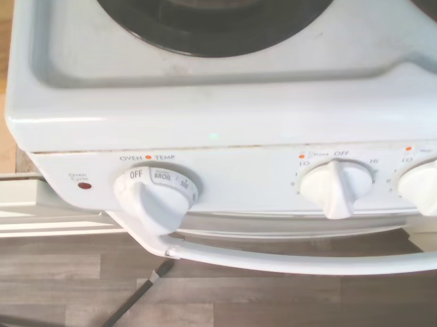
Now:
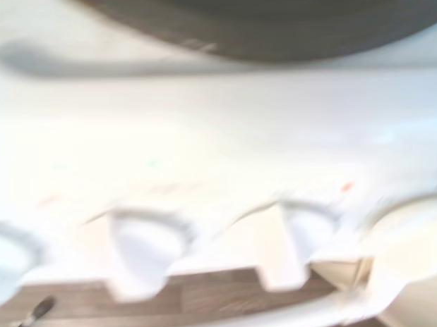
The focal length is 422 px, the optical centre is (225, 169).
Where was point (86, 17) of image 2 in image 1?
out of view
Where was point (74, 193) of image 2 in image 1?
[428, 143]
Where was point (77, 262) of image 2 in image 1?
[381, 193]
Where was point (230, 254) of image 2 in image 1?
out of view
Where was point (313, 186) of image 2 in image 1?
out of view
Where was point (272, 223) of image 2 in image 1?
out of view
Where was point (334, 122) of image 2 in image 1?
out of view
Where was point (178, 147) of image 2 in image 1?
out of view
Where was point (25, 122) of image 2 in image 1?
[431, 101]
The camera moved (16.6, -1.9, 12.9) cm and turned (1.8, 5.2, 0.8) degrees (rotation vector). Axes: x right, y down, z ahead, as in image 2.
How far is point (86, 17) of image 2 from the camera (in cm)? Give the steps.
Same point in image 1: out of view, so can't triangulate
Depth by eye: about 15.2 cm
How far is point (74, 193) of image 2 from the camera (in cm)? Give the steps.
Same point in image 1: (428, 143)
Lens distortion: small
Without the rotation = (428, 143) rotated by (-1.8, -5.2, -0.8) degrees = (382, 155)
Parallax in x = 382 - 74 = 308 px
Pixels from centre = 382 - 225 = 157 px
Depth = (focal length * move right - pixels from centre * move ahead) / parallax = (422 * 16.6 - 157 * 12.9) / 308 = (7005.2 - 2025.3) / 308 = 4979.9 / 308 = 16.2 cm
